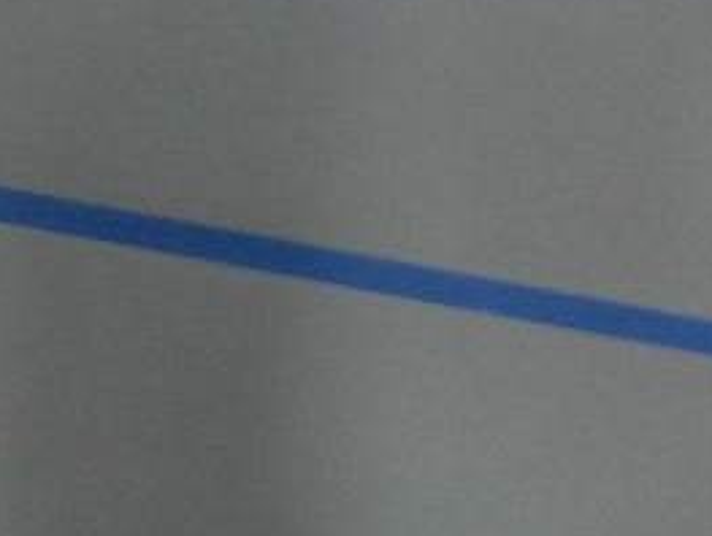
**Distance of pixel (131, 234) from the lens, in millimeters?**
357

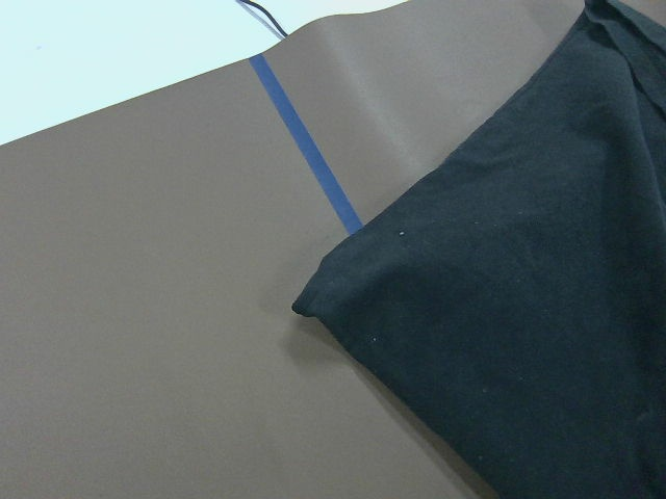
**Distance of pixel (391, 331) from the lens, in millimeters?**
249

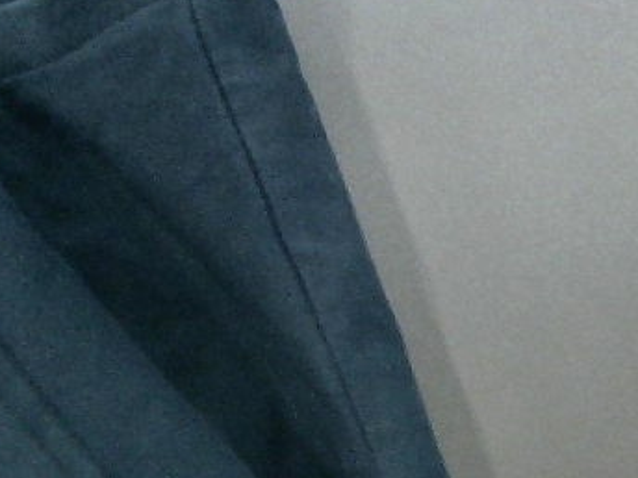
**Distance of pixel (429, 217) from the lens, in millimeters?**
170

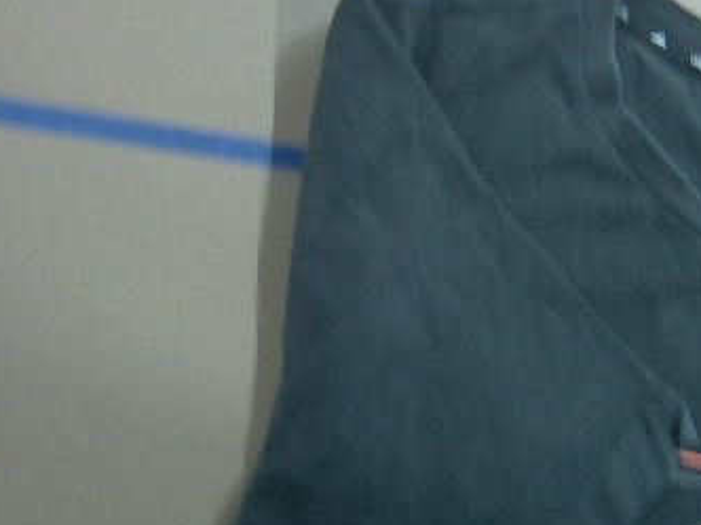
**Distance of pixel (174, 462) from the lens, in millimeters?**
336

